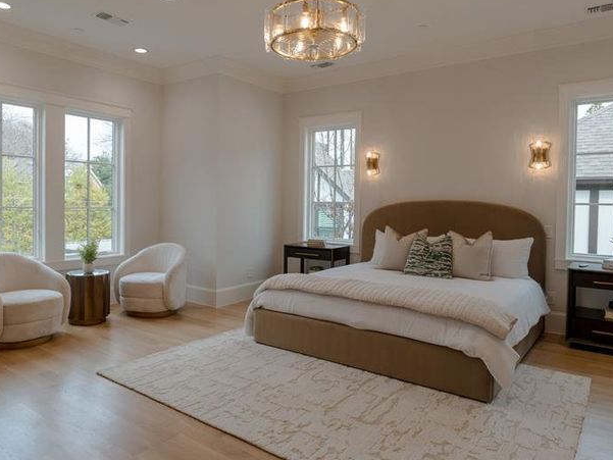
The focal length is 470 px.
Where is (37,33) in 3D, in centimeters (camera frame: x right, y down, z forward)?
(-282, -206, 463)

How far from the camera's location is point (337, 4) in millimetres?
3364

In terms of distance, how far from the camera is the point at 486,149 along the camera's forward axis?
17.2 ft

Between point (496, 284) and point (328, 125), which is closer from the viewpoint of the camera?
point (496, 284)

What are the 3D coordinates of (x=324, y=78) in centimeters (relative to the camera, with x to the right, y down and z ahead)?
(23, -204, 625)

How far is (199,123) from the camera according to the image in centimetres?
578

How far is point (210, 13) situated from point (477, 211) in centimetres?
342

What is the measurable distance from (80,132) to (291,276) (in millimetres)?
3195

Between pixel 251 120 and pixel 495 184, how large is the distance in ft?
9.97

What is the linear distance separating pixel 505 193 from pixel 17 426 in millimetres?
4777

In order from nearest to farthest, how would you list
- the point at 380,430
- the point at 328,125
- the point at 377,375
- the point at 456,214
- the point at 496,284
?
1. the point at 380,430
2. the point at 377,375
3. the point at 496,284
4. the point at 456,214
5. the point at 328,125

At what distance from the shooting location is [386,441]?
2.66 metres

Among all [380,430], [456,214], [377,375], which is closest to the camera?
[380,430]

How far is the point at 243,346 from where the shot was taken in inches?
165

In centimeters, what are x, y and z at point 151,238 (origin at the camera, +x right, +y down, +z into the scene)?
(-208, 11, 615)

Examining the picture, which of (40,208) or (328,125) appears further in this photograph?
(328,125)

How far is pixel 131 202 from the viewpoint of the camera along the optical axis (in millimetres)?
5837

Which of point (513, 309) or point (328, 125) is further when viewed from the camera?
point (328, 125)

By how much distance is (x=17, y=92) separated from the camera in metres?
4.59

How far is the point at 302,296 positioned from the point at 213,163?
2.40 metres

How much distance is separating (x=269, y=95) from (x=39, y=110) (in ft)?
9.58

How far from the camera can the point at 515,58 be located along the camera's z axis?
16.5 ft

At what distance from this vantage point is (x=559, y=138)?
15.9ft
